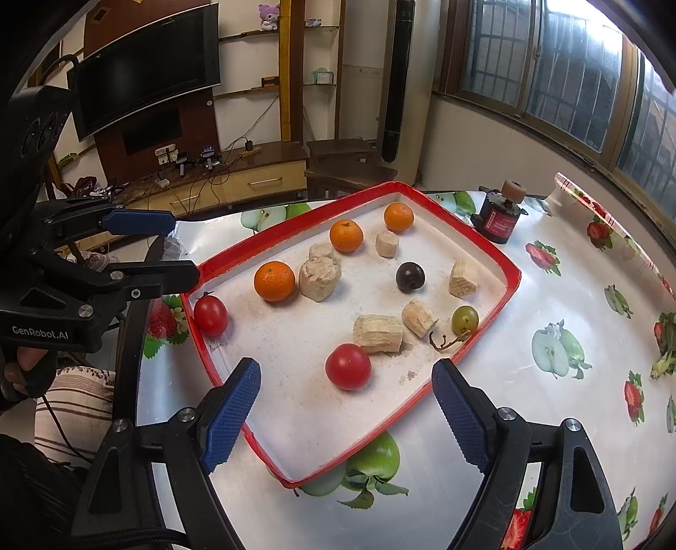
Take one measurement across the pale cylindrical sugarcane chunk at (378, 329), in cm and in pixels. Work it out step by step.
Actual size: about 2.8 cm
Opposite edges: (378, 314), (378, 351)
Size in pixels = 351 - 314 = 37 px
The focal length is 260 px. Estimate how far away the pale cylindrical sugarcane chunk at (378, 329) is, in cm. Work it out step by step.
Distance from the camera = focal length * actual size / size in pixels = 260 * 2.8 / 37 = 19.7 cm
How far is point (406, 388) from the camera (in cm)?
18.6
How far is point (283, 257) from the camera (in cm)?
26.7
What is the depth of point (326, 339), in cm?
21.0
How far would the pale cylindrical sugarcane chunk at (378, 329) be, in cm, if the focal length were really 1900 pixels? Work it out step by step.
Distance from the camera = focal length * actual size / size in pixels = 1900 * 2.8 / 37 = 143.8 cm
